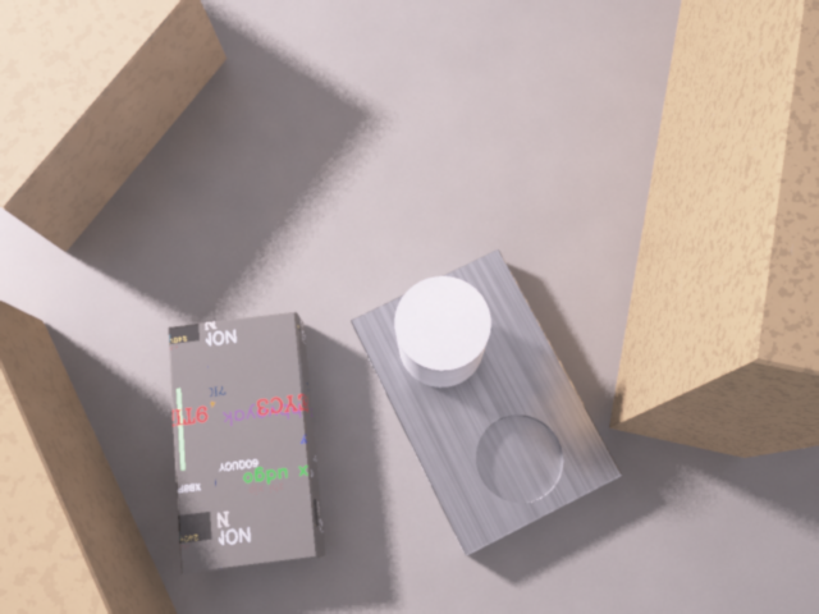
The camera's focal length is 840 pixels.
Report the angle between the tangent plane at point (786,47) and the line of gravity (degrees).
0

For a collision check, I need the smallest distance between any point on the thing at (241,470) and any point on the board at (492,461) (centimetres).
1.8

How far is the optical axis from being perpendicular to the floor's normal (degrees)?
76

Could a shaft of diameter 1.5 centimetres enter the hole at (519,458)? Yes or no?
yes

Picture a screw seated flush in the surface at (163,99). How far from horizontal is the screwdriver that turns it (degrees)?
0

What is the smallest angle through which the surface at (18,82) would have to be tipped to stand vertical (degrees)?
90

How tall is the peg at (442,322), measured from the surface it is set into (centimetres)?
3.7

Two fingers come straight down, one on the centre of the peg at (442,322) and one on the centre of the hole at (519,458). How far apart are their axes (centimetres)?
4.7

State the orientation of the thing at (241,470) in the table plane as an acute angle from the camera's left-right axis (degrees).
83

